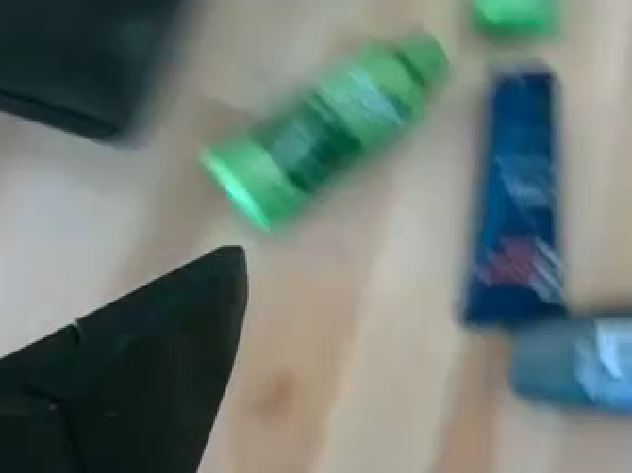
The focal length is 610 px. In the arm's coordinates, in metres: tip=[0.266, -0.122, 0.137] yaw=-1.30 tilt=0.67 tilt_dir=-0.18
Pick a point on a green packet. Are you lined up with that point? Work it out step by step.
Green packet: pixel (325, 134)
Where the gripper would land if lowered straight down: (296, 302)
Error right in the picture ≈ 0.000 m
Error up in the picture ≈ 0.060 m
Picture right, in the arm's axes = (cos(yaw), sin(yaw)) = (cos(-1.30), sin(-1.30)) = (0.267, -0.964)
Picture up, in the arm's axes = (-sin(yaw), cos(yaw)) = (0.964, 0.267)
Move = error right * picture right + error up * picture up = 0.000 * (0.267, -0.964) + 0.060 * (0.964, 0.267) = (0.058, 0.016) m
Goal = tip + move = (0.266, -0.122) + (0.058, 0.016) = (0.324, -0.106) m
Length of the move = sqrt(0.058^2 + 0.016^2) = 0.060 m
Lined up (within 0.02 m)? 0.060 >= 0.02, so no
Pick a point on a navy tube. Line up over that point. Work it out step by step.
Navy tube: pixel (514, 202)
Where the gripper would land if lowered straight down: (296, 302)
Error right in the picture ≈ 0.082 m
Error up in the picture ≈ 0.041 m
Picture right, in the arm's axes = (cos(yaw), sin(yaw)) = (cos(-1.30), sin(-1.30)) = (0.267, -0.964)
Picture up, in the arm's axes = (-sin(yaw), cos(yaw)) = (0.964, 0.267)
Move = error right * picture right + error up * picture up = 0.082 * (0.267, -0.964) + 0.041 * (0.964, 0.267) = (0.061, -0.068) m
Goal = tip + move = (0.266, -0.122) + (0.061, -0.068) = (0.327, -0.190) m
Length of the move = sqrt(0.061^2 + (-0.068)^2) = 0.091 m
Lined up before moving (within 0.02 m)? 0.091 >= 0.02, so no
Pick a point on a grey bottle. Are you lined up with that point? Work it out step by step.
Grey bottle: pixel (598, 362)
Where the gripper would land if lowered straight down: (296, 302)
Error right in the picture ≈ 0.113 m
Error up in the picture ≈ -0.024 m
Picture right, in the arm's axes = (cos(yaw), sin(yaw)) = (cos(-1.30), sin(-1.30)) = (0.267, -0.964)
Picture up, in the arm's axes = (-sin(yaw), cos(yaw)) = (0.964, 0.267)
Move = error right * picture right + error up * picture up = 0.113 * (0.267, -0.964) + (-0.024) * (0.964, 0.267) = (0.007, -0.115) m
Goal = tip + move = (0.266, -0.122) + (0.007, -0.115) = (0.273, -0.237) m
Length of the move = sqrt(0.007^2 + (-0.115)^2) = 0.115 m
Lined up (within 0.02 m)? 0.115 >= 0.02, so no
